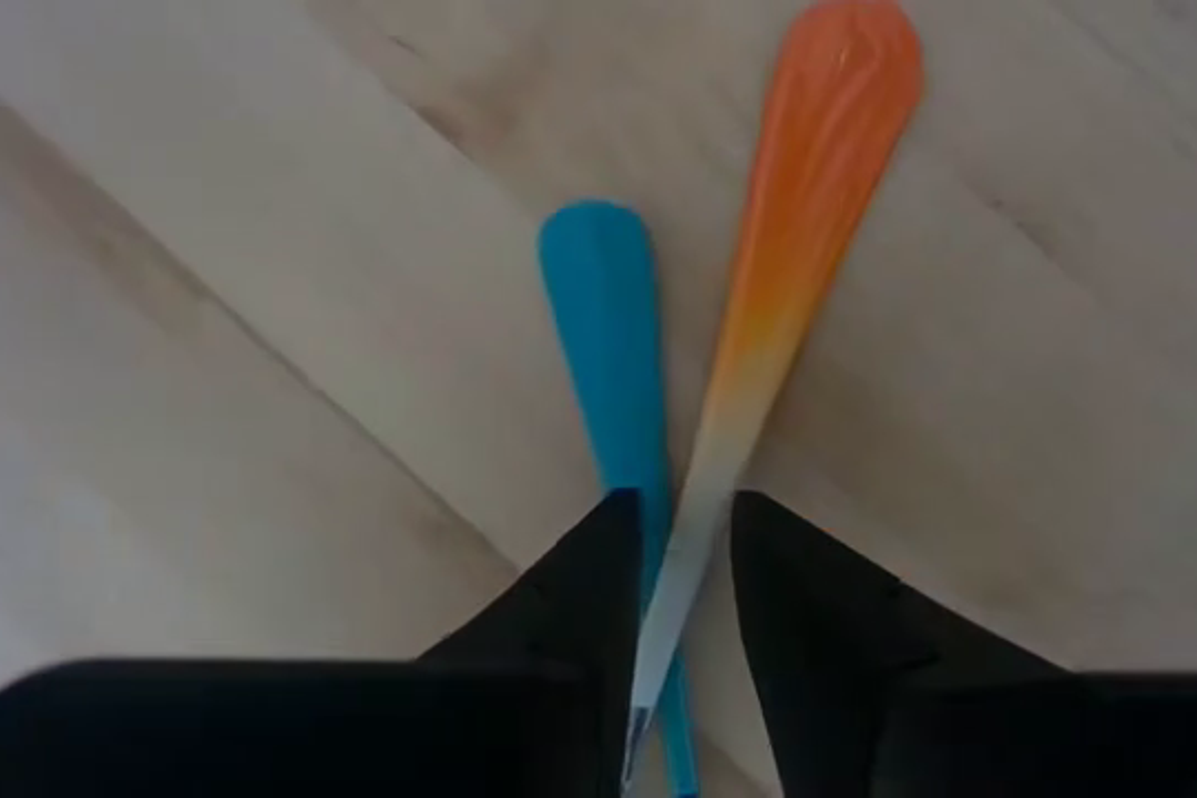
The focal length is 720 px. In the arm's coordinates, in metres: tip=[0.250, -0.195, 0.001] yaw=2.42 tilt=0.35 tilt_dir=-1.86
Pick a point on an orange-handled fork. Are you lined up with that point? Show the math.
Orange-handled fork: at (807, 211)
Going straight down, the gripper lands at: (701, 520)
Gap right in the picture ≈ 0.016 m
Gap up in the picture ≈ 0.049 m
Picture right, in the arm's axes = (cos(yaw), sin(yaw)) = (cos(2.42), sin(2.42)) = (-0.751, 0.661)
Picture up, in the arm's axes = (-sin(yaw), cos(yaw)) = (-0.661, -0.751)
Move = gap right × picture right + gap up × picture up = 0.016 × (-0.751, 0.661) + 0.049 × (-0.661, -0.751) = (-0.044, -0.026) m
Goal = tip + move = (0.250, -0.195) + (-0.044, -0.026) = (0.206, -0.221) m
Length of the move = √((-0.044)² + (-0.026)²) = 0.051 m
Lined up (within 0.02 m)? 0.051 ≥ 0.02, so no
